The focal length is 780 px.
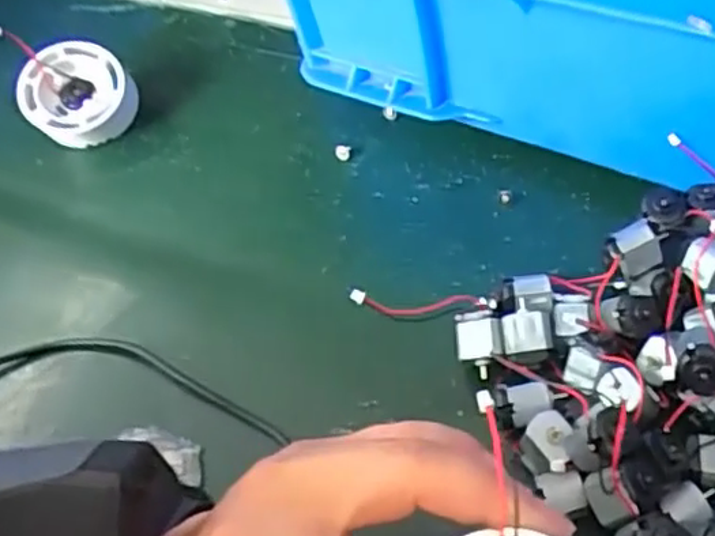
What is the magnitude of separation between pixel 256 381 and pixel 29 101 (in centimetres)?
21.2

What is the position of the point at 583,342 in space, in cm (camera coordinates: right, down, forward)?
(8.9, 2.9, 30.0)

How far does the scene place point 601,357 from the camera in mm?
290

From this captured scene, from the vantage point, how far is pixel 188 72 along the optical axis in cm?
49.8

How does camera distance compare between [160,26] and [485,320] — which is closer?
[485,320]

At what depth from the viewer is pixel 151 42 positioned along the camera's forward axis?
530 mm

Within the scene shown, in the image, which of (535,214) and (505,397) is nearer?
(505,397)

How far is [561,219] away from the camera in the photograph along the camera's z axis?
1.187 feet

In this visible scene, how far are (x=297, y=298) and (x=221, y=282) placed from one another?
44mm

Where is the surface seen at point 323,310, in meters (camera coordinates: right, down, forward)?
(-0.013, 0.019, 0.373)

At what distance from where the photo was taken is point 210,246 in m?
0.408

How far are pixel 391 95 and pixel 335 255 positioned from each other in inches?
3.50

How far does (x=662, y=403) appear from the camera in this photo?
28.8 centimetres

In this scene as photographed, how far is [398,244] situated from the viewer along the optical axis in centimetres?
38.0

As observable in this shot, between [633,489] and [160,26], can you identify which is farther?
[160,26]

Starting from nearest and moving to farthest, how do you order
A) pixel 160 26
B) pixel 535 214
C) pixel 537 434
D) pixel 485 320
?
pixel 537 434 < pixel 485 320 < pixel 535 214 < pixel 160 26

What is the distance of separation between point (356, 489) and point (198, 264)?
0.727ft

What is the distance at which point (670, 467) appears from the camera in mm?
259

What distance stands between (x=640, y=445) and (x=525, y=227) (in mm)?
135

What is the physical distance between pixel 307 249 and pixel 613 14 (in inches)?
7.41

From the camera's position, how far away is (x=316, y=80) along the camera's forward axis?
0.436 m

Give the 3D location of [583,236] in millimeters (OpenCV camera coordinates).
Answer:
(106, -14, 352)

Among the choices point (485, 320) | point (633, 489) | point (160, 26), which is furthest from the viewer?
point (160, 26)
